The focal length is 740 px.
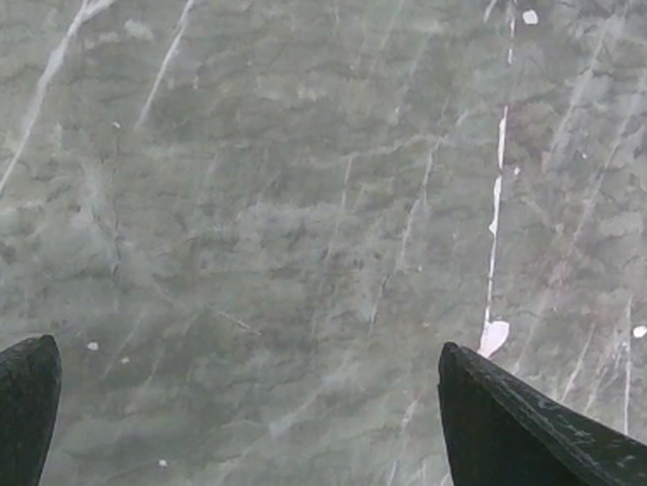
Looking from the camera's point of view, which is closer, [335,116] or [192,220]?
[192,220]

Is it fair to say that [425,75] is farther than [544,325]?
No

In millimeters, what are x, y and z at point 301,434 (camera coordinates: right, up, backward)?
(-8, -67, -253)

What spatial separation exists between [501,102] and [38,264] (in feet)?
0.601

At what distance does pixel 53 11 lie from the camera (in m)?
0.216

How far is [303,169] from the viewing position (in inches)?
9.97

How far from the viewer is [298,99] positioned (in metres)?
0.252

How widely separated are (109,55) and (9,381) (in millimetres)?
134

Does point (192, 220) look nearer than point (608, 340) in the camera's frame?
Yes

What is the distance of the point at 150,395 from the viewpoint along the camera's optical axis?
9.01 inches

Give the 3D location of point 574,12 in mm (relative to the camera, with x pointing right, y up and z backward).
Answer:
(102, 94, -309)

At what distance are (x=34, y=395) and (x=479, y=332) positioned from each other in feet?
0.638

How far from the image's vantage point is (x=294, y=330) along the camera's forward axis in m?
0.252

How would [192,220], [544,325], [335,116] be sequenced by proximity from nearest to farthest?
[192,220], [335,116], [544,325]

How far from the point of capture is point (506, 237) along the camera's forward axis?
0.963 feet

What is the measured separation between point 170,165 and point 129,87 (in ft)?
0.088

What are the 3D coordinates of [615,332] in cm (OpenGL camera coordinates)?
(12.5, -3.9, -32.1)

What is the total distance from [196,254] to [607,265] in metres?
0.181

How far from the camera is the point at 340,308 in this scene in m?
0.260

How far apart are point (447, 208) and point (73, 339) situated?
14.4cm

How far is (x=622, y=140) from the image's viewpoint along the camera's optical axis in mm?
322

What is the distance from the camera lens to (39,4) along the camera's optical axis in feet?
0.701

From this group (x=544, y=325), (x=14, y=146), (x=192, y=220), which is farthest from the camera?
(x=544, y=325)
